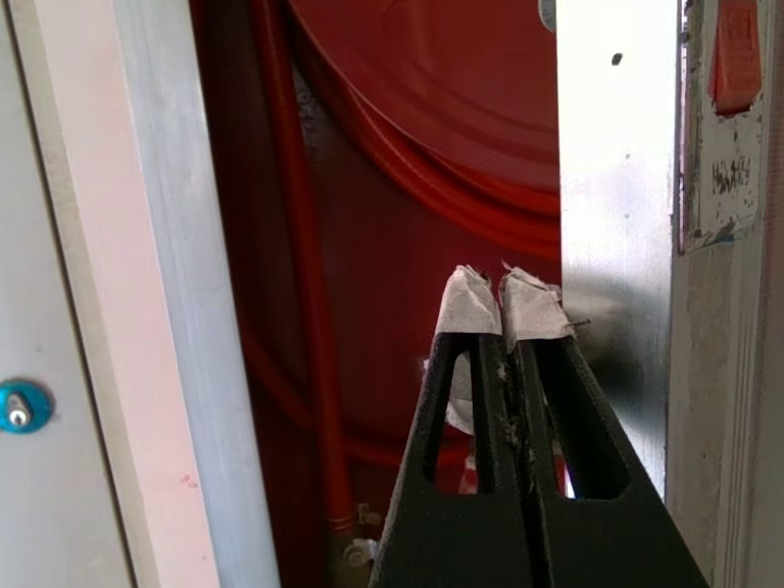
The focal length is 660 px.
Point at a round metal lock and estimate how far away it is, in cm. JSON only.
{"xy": [18, 403], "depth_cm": 56.7}
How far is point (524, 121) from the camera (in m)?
0.401
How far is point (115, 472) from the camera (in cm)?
57.8
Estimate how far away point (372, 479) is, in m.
0.576
